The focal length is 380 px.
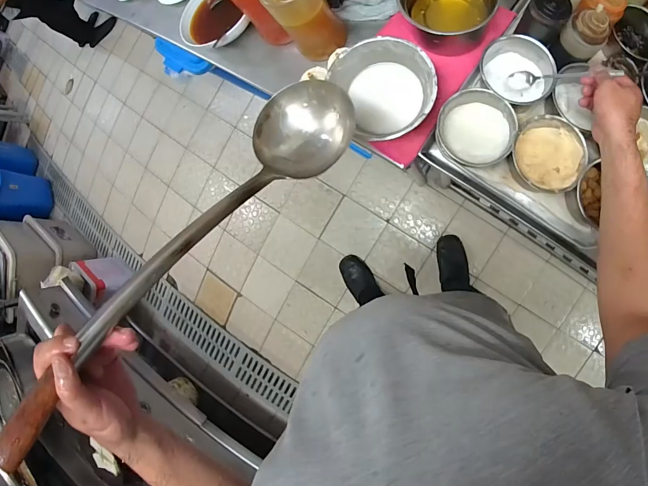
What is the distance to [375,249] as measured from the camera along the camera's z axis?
5.266 ft

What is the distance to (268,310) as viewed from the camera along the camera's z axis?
180.1 centimetres

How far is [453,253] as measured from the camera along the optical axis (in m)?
1.446

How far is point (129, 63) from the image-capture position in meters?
2.303

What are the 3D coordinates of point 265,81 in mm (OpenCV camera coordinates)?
(-136, -329, 741)

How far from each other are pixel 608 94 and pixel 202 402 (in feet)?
7.166

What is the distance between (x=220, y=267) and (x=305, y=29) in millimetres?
1491

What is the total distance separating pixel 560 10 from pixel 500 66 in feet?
0.535

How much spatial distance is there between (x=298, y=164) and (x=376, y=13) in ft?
1.343

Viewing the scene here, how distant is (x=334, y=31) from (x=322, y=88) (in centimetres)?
24.5

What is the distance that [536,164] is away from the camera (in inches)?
21.26

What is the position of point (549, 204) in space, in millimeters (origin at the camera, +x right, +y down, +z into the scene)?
(375, -68, 562)

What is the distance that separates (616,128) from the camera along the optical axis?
1.181 feet

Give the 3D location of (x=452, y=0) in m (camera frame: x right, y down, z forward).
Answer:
(0.194, -0.425, 0.540)

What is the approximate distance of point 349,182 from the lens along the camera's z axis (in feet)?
5.258

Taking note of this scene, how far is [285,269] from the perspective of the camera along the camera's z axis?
1.742 m

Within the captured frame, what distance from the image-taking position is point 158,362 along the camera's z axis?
1.981 metres
